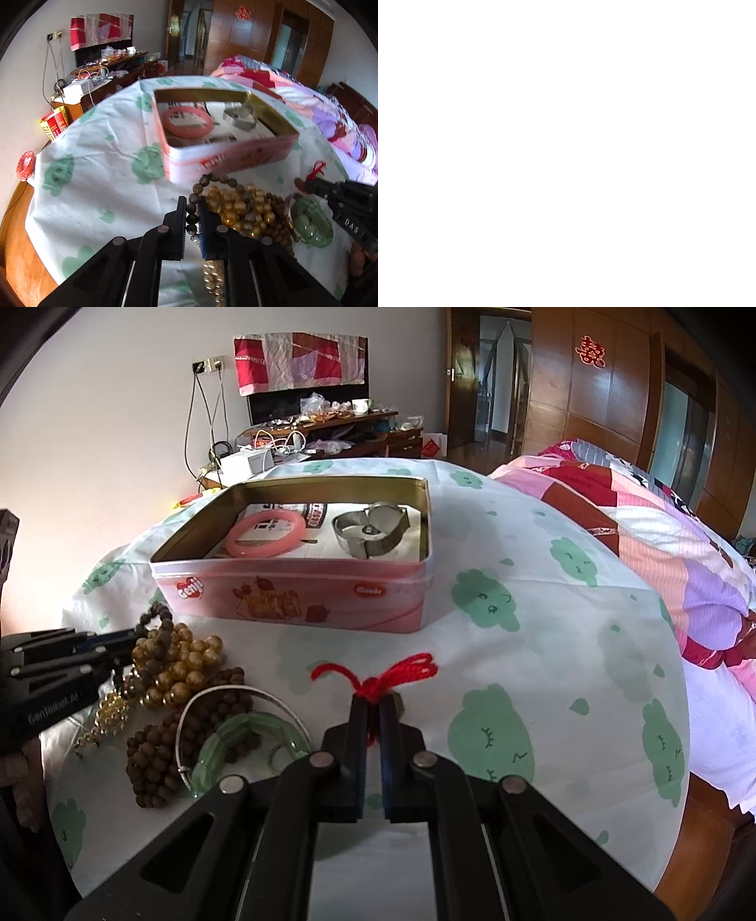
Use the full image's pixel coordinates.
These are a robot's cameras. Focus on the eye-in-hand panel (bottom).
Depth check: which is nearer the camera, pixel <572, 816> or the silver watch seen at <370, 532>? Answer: Pixel <572, 816>, I think.
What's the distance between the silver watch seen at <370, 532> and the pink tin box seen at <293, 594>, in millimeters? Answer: Approximately 101 millimeters.
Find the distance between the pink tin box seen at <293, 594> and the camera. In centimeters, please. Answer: Approximately 15.9 centimeters.
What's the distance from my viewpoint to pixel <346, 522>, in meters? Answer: The depth is 0.243 meters.
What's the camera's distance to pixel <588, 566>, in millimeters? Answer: That's 201 millimeters.
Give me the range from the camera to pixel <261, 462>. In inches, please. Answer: About 37.6 inches.
